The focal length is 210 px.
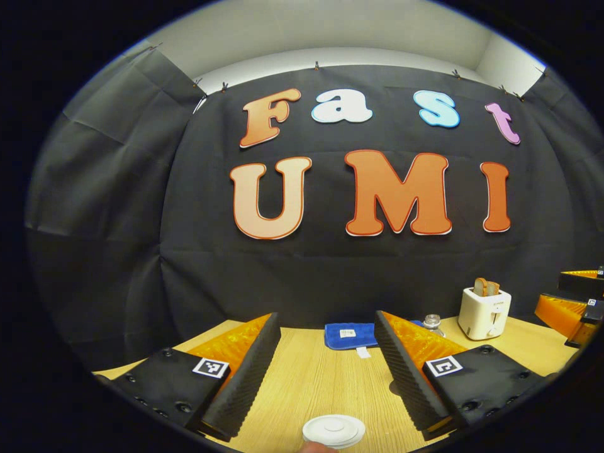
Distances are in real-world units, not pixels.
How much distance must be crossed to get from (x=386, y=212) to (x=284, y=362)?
609 millimetres

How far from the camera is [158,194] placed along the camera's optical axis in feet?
2.187

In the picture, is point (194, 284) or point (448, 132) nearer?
point (448, 132)

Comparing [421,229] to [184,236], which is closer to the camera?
[421,229]

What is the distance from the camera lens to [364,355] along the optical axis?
46.0cm

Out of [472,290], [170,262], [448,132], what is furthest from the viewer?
[170,262]

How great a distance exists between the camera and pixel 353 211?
0.642 metres

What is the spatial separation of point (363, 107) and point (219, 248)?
84.3 centimetres

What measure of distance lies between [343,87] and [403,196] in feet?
2.036

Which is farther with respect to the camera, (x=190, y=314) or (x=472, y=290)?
(x=190, y=314)

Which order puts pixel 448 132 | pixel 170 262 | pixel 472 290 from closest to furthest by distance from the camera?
pixel 472 290, pixel 448 132, pixel 170 262

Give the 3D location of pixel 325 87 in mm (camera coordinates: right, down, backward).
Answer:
(80, -700, -689)

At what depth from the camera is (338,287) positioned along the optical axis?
647 mm

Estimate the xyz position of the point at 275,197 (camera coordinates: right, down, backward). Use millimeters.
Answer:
(-93, -116, -697)

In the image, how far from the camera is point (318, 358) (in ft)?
1.529

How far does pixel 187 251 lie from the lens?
2.317ft

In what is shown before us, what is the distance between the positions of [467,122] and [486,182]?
1.014ft

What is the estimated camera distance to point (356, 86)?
66.5 centimetres

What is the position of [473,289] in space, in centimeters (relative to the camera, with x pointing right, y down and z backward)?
(58.1, 24.9, -47.1)

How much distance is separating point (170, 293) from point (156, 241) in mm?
250

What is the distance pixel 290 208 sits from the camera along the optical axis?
682 millimetres

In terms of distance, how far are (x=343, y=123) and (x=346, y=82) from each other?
0.974 feet

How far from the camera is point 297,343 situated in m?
0.573
